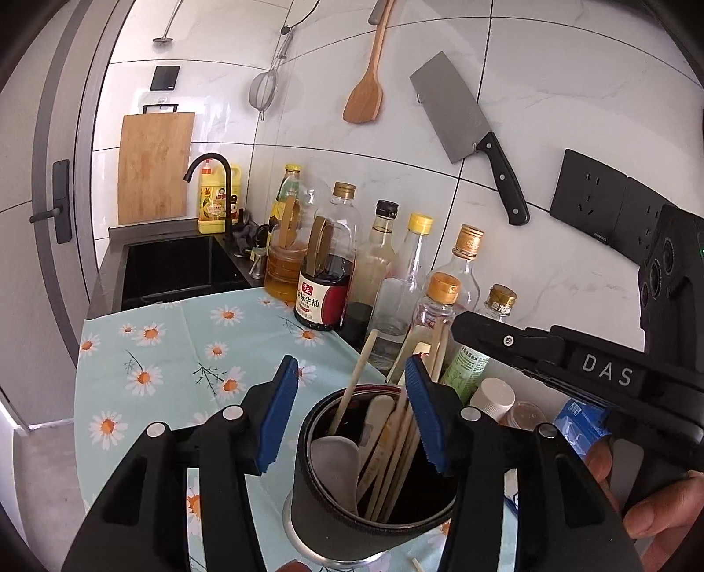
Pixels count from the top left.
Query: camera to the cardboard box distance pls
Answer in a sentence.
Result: I can't answer that: there isn't a cardboard box in the photo.
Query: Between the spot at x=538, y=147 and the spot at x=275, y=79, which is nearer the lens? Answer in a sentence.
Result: The nearer to the camera, of the spot at x=275, y=79 and the spot at x=538, y=147, is the spot at x=538, y=147.
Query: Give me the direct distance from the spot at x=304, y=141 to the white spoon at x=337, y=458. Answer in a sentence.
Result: The straight-line distance between the spot at x=304, y=141 and the white spoon at x=337, y=458 is 673 mm.
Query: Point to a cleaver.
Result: x=467, y=132
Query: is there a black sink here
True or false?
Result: true
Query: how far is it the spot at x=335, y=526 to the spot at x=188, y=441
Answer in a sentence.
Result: In the real scene, the spot at x=335, y=526 and the spot at x=188, y=441 are separated by 93 mm, point to point.
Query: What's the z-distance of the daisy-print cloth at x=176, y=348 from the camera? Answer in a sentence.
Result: In this image, the depth of the daisy-print cloth at x=176, y=348 is roughly 363 mm.
